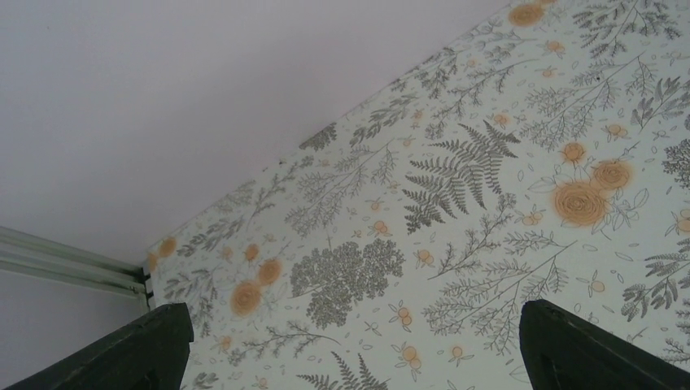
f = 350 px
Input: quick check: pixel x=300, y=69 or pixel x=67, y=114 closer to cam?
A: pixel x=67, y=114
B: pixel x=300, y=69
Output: A
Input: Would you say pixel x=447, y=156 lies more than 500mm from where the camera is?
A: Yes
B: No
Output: B
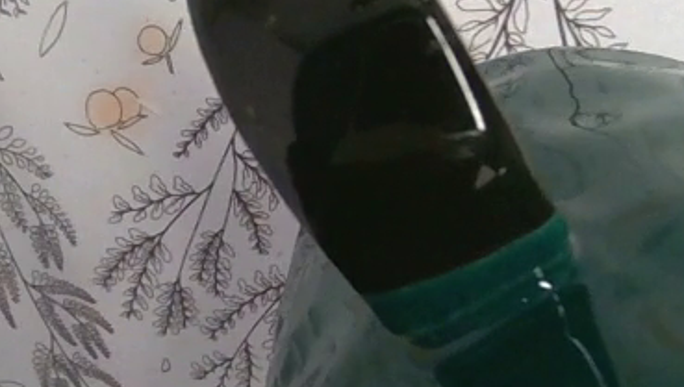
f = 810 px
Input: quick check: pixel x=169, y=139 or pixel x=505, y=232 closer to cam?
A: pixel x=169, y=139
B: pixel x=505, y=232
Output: B
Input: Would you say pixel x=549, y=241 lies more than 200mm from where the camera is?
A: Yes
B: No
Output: B
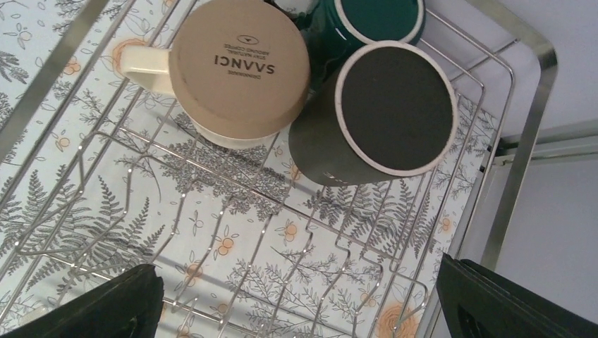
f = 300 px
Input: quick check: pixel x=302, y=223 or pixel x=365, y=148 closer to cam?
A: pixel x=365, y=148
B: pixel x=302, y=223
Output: A
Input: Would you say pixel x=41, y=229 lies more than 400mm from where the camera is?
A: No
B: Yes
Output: A
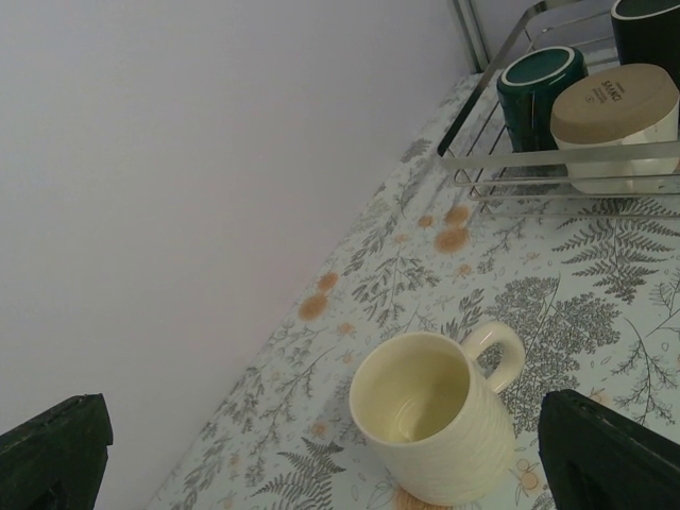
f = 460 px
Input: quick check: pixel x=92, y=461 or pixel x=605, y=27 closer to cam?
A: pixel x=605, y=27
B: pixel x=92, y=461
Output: B
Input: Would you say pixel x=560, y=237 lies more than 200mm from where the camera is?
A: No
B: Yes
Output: B
